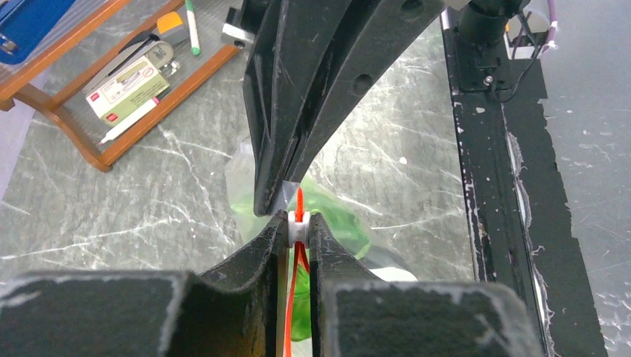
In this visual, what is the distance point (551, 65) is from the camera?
44.4 cm

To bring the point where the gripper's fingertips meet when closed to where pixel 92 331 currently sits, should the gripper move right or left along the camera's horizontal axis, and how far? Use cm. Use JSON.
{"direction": "left", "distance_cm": 1.6}

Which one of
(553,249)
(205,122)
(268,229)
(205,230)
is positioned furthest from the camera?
(205,122)

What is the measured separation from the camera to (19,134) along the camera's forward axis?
54.5cm

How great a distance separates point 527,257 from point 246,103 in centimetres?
37.0

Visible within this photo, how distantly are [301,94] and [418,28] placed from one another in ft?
0.16

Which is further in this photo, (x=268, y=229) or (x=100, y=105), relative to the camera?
(x=100, y=105)

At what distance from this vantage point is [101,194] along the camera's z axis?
48.8 centimetres

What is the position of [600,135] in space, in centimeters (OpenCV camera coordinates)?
(36.2, -5.7, 40.3)

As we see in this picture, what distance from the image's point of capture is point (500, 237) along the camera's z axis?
1.258 feet

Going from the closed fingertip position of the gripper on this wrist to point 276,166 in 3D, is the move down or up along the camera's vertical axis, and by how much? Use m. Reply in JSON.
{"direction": "up", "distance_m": 0.024}

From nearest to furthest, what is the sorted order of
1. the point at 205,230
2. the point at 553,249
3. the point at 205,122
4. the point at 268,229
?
the point at 268,229, the point at 553,249, the point at 205,230, the point at 205,122

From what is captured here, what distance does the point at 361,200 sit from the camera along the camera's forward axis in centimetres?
42.6

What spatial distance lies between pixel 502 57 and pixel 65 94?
689mm

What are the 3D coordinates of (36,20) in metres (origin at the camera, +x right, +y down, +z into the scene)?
(-0.340, -0.196, 0.389)

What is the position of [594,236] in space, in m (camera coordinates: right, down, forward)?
(0.324, 0.065, 0.367)

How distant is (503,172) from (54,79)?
2.497ft

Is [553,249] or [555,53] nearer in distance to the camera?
[553,249]

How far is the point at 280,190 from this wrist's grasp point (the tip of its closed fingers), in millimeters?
17

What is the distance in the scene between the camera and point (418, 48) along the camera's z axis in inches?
19.33

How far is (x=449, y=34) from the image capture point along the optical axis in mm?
488

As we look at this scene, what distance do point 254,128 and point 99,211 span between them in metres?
0.43

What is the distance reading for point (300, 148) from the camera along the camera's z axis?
143 millimetres

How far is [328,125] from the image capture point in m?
0.14

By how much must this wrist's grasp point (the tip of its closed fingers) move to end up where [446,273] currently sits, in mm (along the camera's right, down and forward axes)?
(164, 93, 232)

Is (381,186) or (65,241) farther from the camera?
(65,241)

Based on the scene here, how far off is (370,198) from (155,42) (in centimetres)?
42.0
